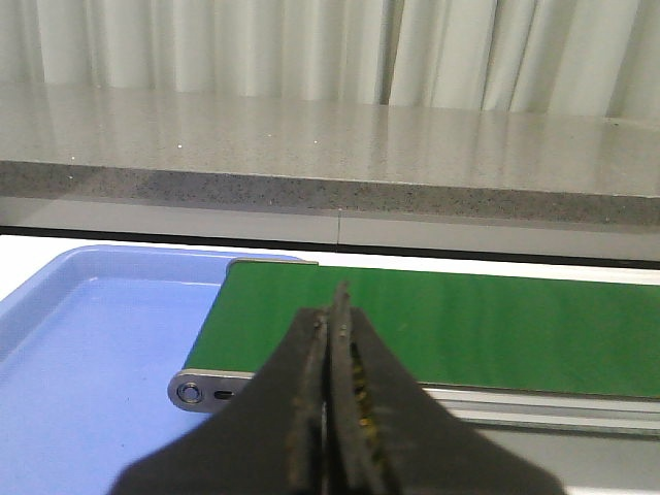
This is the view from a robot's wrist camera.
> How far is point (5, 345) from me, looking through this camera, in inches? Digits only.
16.1
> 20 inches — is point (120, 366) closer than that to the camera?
yes
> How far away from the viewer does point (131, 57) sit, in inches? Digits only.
39.1
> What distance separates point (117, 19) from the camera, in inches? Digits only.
38.2
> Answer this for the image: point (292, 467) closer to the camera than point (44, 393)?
yes
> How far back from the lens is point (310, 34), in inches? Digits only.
38.7
